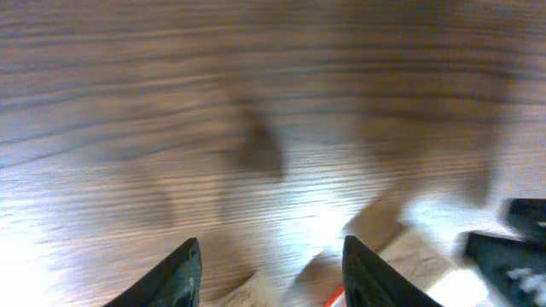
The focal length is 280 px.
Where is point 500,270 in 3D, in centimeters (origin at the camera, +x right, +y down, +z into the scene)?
(9.8, 5.0, 11.8)

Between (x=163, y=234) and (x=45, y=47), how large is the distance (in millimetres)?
70

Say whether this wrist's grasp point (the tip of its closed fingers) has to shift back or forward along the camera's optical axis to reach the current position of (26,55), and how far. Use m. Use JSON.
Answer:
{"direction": "back", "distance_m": 0.019}

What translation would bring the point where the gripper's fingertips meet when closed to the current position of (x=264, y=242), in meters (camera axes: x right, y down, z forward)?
(-0.003, 0.004, 0.024)

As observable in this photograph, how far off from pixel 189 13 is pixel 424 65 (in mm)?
90

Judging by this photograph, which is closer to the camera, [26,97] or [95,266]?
[26,97]

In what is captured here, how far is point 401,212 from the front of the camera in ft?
0.444

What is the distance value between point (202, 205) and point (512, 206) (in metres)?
0.166

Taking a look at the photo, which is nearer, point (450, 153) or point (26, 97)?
point (26, 97)

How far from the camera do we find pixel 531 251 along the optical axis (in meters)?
0.109

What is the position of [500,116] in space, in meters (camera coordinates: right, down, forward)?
(0.109, -0.018, 0.131)

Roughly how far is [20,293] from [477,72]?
0.653ft

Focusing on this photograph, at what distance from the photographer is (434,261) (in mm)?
151

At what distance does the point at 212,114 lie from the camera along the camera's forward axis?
3.73 inches

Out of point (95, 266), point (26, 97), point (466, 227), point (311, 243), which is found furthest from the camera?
point (466, 227)

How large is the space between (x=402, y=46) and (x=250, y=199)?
83mm

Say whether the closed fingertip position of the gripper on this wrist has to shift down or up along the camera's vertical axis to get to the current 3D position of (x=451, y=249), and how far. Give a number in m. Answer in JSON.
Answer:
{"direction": "down", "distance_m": 0.020}

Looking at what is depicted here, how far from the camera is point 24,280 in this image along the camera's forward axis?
0.097m

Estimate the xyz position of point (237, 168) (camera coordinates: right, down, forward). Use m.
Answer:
(-0.013, 0.005, 0.104)

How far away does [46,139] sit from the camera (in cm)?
8.4

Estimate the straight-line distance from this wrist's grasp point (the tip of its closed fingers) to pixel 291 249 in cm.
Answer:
3.2

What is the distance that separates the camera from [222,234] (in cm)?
11.2

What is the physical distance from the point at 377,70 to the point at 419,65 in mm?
19

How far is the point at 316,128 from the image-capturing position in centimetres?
10.7

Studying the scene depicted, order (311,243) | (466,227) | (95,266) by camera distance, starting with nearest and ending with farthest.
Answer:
(95,266)
(311,243)
(466,227)

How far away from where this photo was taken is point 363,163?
11.9 centimetres

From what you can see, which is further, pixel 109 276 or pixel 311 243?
pixel 311 243
